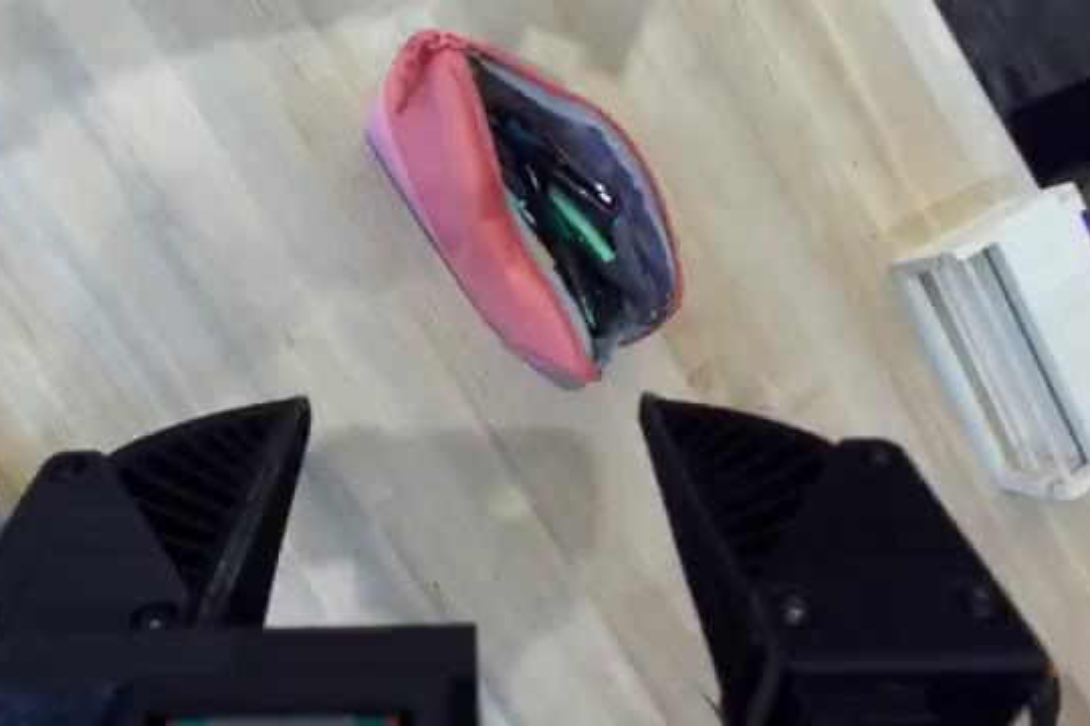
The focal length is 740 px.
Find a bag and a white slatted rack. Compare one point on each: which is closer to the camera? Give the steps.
Bag: at (477, 182), depth ≈ 40.9 cm
White slatted rack: at (1002, 364), depth ≈ 51.1 cm
Depths: 40.9 < 51.1
Closer: bag
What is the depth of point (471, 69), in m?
0.404
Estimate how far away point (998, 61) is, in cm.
149.7
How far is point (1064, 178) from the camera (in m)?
1.409
